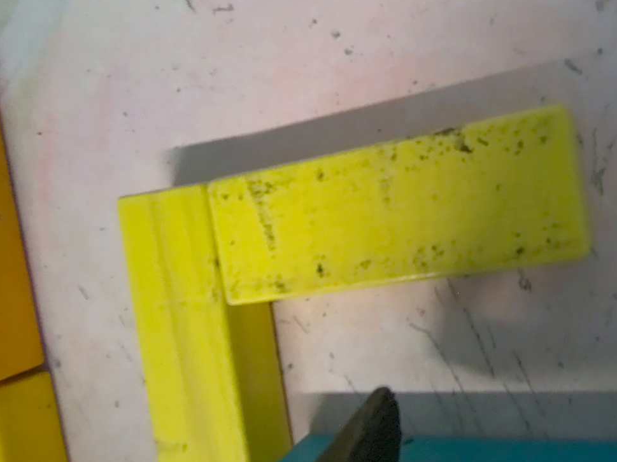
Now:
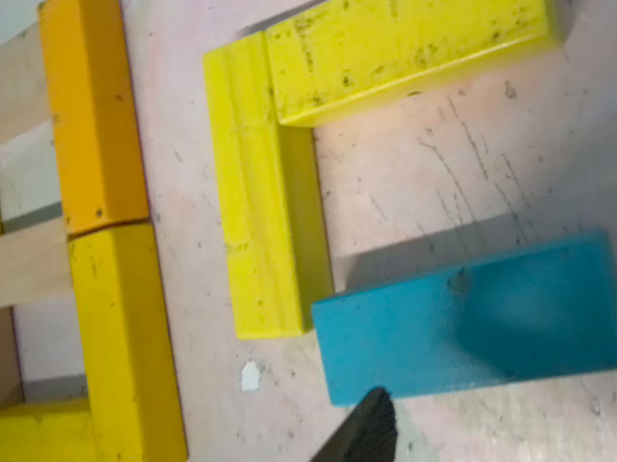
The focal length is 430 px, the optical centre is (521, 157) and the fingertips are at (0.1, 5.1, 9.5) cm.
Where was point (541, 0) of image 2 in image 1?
[579, 218]
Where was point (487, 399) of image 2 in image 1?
out of view
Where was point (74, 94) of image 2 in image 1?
out of view
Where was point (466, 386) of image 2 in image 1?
out of view
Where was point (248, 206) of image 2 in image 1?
[186, 399]
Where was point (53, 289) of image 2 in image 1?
out of view
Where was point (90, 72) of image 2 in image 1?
out of view
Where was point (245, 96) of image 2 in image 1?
[180, 263]
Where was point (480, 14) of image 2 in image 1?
[500, 221]
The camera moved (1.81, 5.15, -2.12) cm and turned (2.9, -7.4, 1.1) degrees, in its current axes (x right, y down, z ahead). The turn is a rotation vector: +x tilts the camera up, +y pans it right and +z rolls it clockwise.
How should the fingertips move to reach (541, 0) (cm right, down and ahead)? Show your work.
Match in image 1: (579, 218)
Lens distortion: small
With the camera's turn undone = (579, 218) rotated by (-2.9, 7.4, -1.1) degrees = (639, 241)
Disparity in y = 241 − 0 = 241 px
Pixels from centre = 241 − 157 = 84 px
Depth = (focal length × move down − pixels from centre × move ahead) / disparity = (430 × 5.15 − 84 × (-2.12)) / 241 = (2214.5 − (-178.08)) / 241 = 2392.58 / 241 = 9.9 cm
Right of the camera ≈ 0.5 cm
Down from the camera ≈ -3.4 cm
Offset = (right, down, depth) − fingertips = (0.5, -3.4, 9.9) − (0.1, 5.1, 9.5) = (0.4, -8.5, 0.4) cm
If I closed now, would that point be between the fingertips? no
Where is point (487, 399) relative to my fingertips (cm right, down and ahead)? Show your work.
Match in image 1: out of view, so can't triangulate
Depth ≈ 12.8 cm
Right of the camera ≈ -1.0 cm
Down from the camera ≈ 6.7 cm
Offset = (right, down, depth) − fingertips = (-1.0, 6.7, 12.8) − (0.1, 5.1, 9.5) = (-1.1, 1.6, 3.3) cm
If I closed now, would that point be between the fingertips? no
